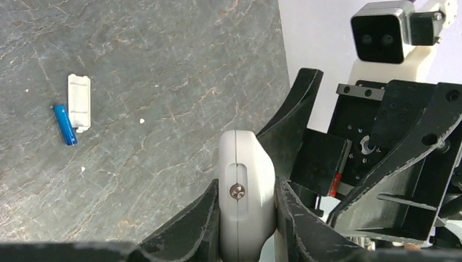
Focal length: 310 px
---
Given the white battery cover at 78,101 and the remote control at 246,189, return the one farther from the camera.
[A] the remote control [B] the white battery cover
[B] the white battery cover
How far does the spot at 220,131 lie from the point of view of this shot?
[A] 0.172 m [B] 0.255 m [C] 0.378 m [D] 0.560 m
[D] 0.560 m
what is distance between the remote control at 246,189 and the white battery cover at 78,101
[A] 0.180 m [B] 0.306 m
[B] 0.306 m
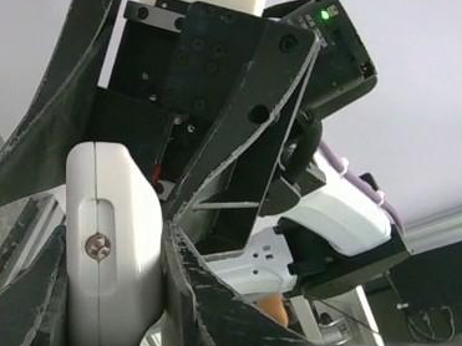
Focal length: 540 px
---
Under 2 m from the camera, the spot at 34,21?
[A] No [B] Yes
[B] Yes
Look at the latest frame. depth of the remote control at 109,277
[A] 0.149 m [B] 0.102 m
[B] 0.102 m
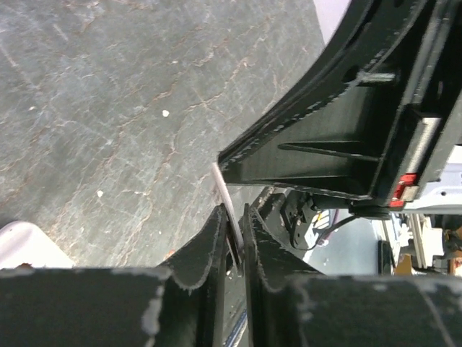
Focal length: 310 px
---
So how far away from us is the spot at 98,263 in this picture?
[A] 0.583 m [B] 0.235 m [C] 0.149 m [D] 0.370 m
[B] 0.235 m
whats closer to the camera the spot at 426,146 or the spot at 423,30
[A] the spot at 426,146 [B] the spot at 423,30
[B] the spot at 423,30
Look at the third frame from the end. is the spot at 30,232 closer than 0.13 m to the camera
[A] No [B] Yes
[A] No
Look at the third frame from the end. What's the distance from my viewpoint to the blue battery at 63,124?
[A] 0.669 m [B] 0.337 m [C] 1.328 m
[B] 0.337 m
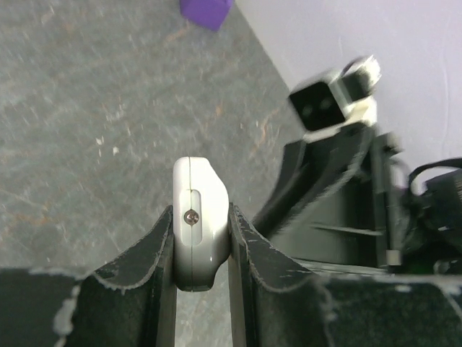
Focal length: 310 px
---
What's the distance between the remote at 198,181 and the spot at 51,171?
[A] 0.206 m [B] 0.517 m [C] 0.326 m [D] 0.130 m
[C] 0.326 m
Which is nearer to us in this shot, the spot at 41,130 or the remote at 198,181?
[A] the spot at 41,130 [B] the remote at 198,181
[B] the remote at 198,181
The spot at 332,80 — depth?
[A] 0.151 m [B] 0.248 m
[B] 0.248 m
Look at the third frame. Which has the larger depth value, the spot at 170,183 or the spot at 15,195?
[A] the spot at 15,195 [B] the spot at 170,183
[B] the spot at 170,183
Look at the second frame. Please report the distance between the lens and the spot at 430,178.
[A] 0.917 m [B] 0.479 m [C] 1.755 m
[A] 0.917 m
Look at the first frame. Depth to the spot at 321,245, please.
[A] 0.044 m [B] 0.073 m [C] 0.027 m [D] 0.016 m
[B] 0.073 m
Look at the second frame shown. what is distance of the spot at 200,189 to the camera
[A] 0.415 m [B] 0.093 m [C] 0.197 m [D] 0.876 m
[C] 0.197 m
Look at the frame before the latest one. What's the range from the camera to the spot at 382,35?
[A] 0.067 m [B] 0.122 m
[B] 0.122 m
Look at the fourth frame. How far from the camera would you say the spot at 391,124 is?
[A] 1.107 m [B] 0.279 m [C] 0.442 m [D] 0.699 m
[D] 0.699 m
